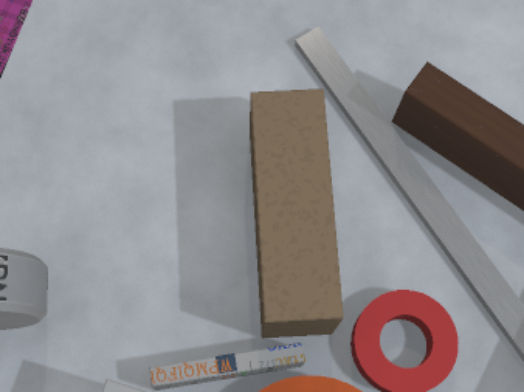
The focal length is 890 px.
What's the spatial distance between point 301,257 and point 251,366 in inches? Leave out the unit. 2.9
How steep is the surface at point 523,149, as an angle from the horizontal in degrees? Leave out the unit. 0
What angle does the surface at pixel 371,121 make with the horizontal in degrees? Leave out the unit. 0
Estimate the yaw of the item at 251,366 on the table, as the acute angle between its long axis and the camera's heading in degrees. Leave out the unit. 76
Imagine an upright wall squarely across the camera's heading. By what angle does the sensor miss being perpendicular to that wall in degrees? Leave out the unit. 17
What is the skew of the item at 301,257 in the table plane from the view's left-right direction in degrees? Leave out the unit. 87
